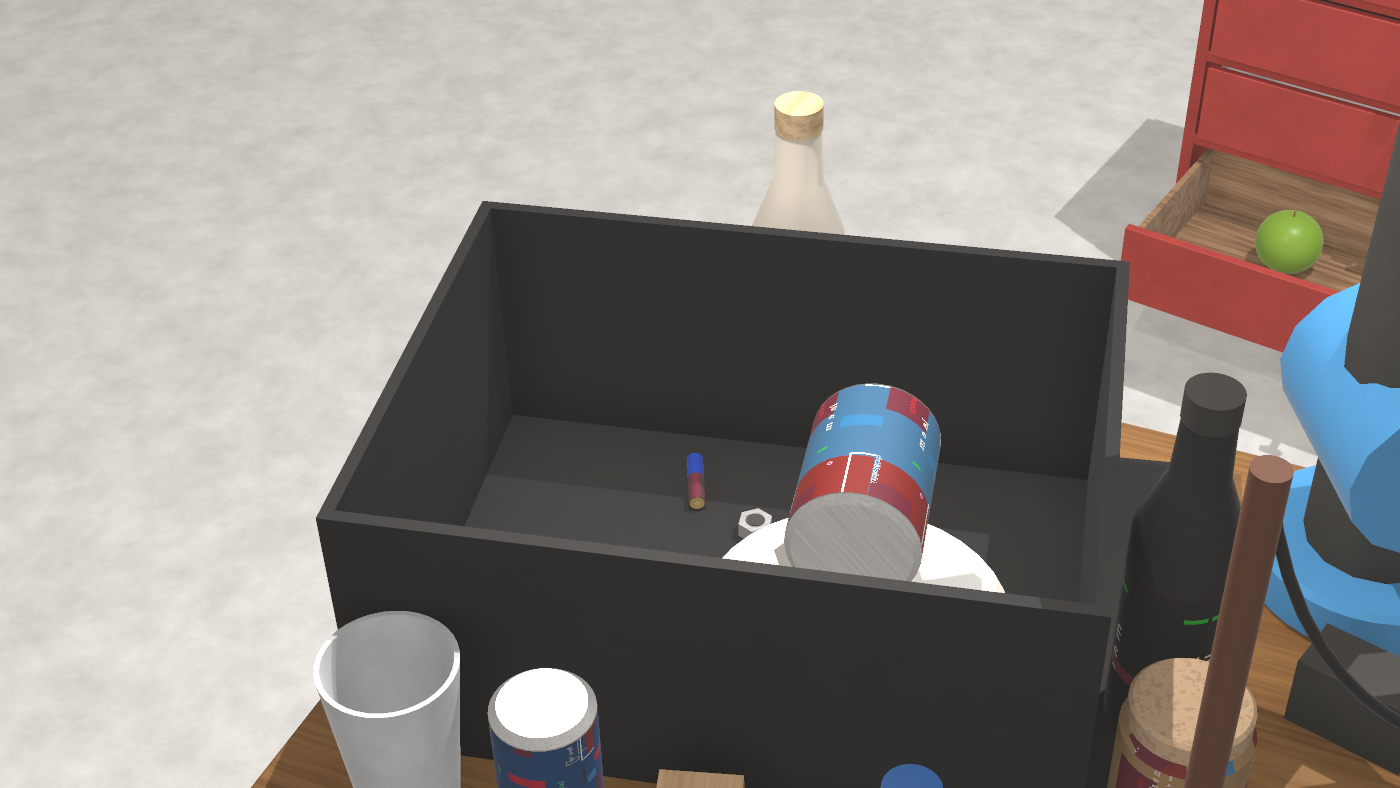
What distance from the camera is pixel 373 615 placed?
101.3 cm

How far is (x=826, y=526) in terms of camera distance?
1023mm

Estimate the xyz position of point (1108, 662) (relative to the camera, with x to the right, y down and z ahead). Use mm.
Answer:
(238, 157, 1129)

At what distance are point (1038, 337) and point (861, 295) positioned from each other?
0.11 metres

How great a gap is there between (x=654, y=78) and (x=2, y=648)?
4.805ft

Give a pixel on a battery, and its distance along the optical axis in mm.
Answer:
[696,481], 1241 mm

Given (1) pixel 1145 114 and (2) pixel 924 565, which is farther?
(1) pixel 1145 114

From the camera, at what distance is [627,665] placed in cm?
101.1

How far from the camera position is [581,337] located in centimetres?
126.1

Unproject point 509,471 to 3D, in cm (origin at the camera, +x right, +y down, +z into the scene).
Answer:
(-12.5, 5.1, 126.9)

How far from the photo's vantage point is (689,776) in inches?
39.86

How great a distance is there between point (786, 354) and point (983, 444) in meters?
0.14

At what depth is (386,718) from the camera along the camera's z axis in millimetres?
958

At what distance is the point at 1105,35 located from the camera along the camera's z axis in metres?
3.27

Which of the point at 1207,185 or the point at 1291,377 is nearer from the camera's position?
the point at 1291,377

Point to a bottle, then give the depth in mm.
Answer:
[1180,542], 988 mm

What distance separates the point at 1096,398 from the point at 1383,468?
20.8 centimetres

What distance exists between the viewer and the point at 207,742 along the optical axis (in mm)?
2091
